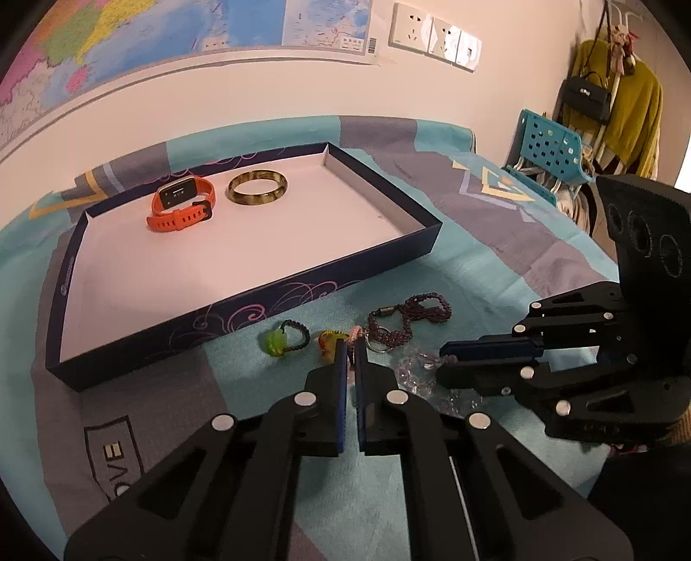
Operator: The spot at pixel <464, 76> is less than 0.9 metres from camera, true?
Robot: Yes
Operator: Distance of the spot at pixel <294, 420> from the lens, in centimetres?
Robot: Approximately 6.9 centimetres
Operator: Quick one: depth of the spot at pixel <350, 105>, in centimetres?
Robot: Approximately 36.3 centimetres
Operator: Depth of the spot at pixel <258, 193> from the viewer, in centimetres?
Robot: Approximately 24.6 centimetres
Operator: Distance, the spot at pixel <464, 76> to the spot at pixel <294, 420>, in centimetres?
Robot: Approximately 64.9 centimetres
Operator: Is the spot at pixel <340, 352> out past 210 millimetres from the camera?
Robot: No
